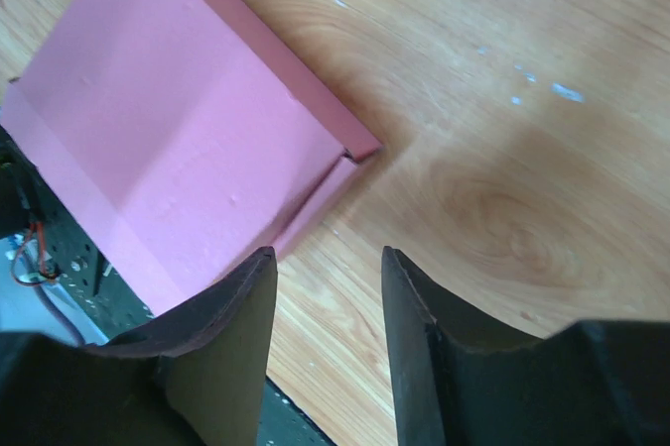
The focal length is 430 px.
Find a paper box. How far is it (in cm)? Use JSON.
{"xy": [197, 148], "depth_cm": 15.5}
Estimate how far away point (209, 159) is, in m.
0.153
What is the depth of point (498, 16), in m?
0.121
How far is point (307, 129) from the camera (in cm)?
13.9
